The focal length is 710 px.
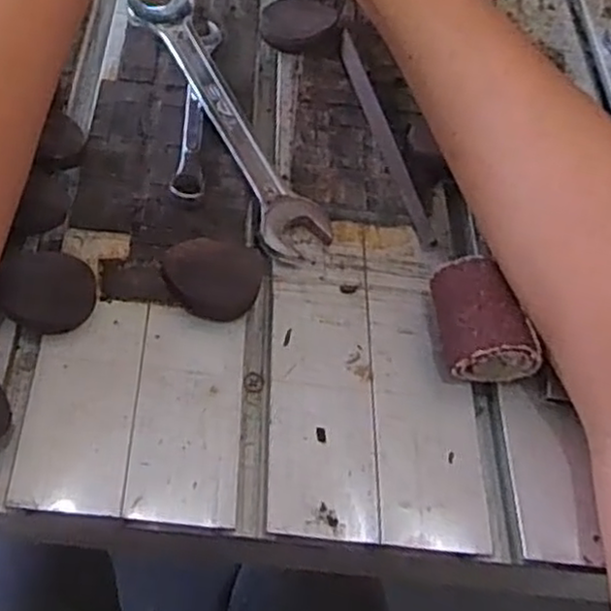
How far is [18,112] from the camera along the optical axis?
253 millimetres

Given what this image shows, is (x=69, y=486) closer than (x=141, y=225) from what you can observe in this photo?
Yes

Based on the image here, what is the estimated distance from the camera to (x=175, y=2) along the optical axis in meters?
0.394

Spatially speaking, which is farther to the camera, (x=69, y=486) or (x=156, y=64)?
(x=156, y=64)

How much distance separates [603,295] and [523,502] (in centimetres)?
9.2

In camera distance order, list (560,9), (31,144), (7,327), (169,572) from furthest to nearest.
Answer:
(169,572) → (560,9) → (7,327) → (31,144)

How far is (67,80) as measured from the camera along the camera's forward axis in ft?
1.201

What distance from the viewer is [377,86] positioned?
403mm

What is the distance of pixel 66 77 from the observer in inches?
14.41

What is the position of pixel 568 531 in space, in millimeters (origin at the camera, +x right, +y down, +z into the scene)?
(101, 88, 309)

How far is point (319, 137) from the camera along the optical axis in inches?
14.99

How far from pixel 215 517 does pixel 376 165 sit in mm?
196

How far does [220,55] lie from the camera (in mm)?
399

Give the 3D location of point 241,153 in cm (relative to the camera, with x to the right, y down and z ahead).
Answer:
(-3.3, -7.7, 35.4)

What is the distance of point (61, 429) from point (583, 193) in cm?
22.0

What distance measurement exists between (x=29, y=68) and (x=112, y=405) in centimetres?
13.9

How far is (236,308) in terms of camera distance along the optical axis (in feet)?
1.042

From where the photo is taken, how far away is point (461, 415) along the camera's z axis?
321 mm

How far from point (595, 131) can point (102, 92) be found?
0.783ft

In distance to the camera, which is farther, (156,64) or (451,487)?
(156,64)

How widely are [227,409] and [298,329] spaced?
1.97 inches

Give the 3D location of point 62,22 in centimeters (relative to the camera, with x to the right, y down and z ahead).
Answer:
(-9.5, -11.1, 26.3)

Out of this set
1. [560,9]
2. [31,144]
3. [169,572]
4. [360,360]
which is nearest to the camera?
[31,144]
